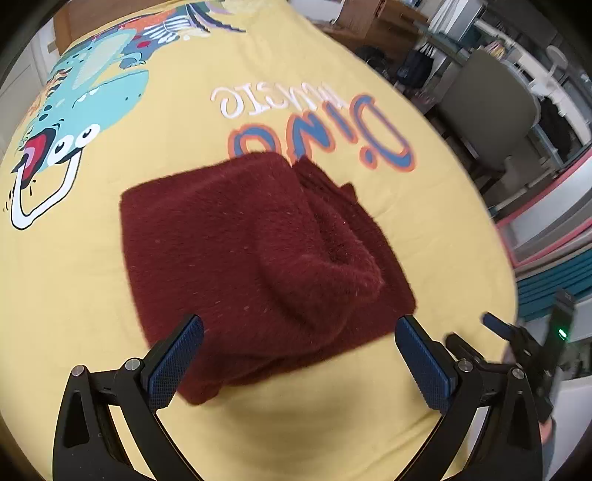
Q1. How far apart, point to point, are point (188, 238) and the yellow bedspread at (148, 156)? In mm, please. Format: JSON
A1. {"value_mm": 203}

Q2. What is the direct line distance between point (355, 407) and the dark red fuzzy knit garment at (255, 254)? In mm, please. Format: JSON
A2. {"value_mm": 215}

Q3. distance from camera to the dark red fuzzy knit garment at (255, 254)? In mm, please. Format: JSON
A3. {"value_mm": 179}

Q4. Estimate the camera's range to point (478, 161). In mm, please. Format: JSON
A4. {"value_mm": 719}

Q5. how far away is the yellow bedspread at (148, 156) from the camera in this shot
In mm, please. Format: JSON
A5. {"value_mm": 266}

